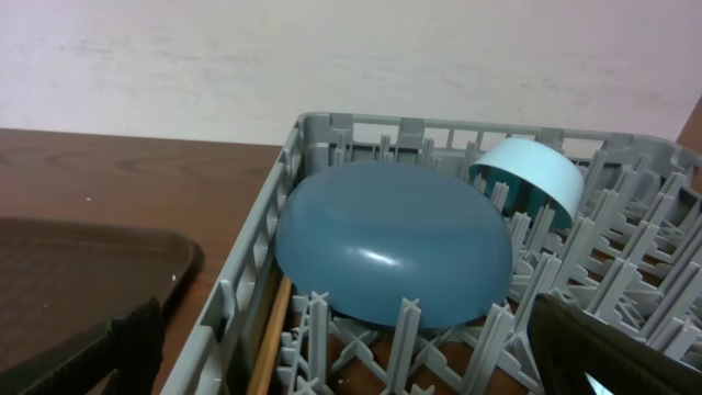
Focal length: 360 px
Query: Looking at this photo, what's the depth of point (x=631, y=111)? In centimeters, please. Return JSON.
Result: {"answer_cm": 56.5}
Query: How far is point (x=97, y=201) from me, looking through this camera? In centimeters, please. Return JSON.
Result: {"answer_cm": 43.4}
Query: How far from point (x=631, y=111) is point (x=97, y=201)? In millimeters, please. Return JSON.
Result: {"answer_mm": 786}
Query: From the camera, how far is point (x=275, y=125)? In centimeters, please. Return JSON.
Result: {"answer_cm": 59.0}
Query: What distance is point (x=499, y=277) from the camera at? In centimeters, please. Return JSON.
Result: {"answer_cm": 24.7}
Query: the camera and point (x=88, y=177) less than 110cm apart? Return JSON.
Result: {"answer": true}
